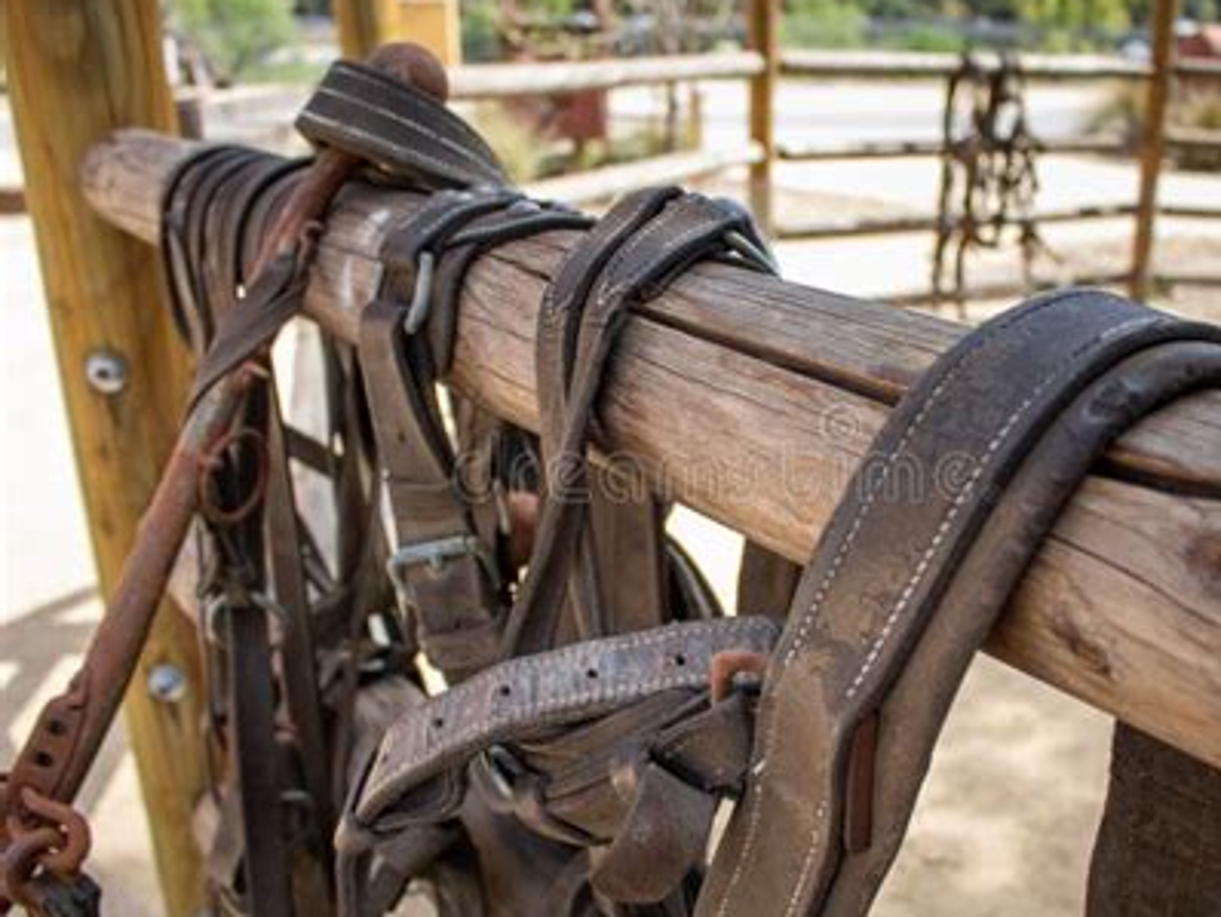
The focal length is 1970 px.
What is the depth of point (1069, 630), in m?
0.703
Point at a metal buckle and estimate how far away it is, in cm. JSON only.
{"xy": [437, 559], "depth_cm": 96.2}
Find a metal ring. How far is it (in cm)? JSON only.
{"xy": [219, 464], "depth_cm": 116.5}
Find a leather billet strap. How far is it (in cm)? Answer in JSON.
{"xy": [415, 418], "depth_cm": 95.6}
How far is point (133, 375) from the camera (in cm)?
140.1
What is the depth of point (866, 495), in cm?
72.3
